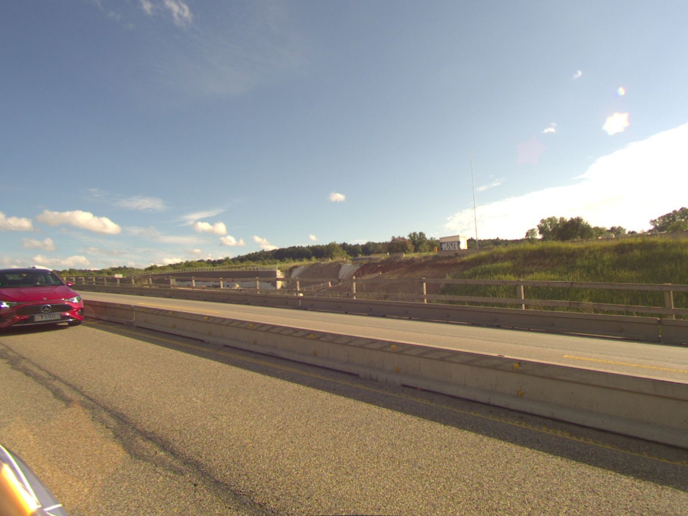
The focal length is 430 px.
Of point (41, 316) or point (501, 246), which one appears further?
point (501, 246)

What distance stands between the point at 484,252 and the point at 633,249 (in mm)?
19133

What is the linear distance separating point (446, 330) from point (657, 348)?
4.24 metres

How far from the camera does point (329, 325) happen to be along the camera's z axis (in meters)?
10.9

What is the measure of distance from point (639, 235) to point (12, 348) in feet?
183

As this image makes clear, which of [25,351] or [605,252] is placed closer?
[25,351]

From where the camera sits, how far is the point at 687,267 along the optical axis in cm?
3541

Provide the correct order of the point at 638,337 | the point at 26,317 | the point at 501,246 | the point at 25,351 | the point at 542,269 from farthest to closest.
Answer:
the point at 501,246
the point at 542,269
the point at 26,317
the point at 638,337
the point at 25,351

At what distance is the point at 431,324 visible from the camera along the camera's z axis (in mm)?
12144

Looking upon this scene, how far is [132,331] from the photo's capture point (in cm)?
1005

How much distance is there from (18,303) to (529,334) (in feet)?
39.7

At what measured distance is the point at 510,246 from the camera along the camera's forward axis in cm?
5284

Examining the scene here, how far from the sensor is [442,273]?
57.4 metres

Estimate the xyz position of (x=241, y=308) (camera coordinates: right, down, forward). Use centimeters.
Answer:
(-421, 200, 1785)

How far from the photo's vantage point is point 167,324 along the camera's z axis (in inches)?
374

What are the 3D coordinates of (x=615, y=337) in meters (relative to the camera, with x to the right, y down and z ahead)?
(6.14, 1.74, 9.49)

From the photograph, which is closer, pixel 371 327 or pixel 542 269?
pixel 371 327

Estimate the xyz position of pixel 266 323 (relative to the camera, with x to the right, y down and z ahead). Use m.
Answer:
(-1.94, 1.62, 10.98)

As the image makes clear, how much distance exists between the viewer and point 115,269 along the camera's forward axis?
33242 mm

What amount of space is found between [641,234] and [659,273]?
6871mm

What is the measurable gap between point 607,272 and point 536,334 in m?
36.0

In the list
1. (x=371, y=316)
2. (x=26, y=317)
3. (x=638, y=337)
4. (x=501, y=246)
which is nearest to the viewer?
(x=638, y=337)

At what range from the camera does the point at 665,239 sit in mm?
41317
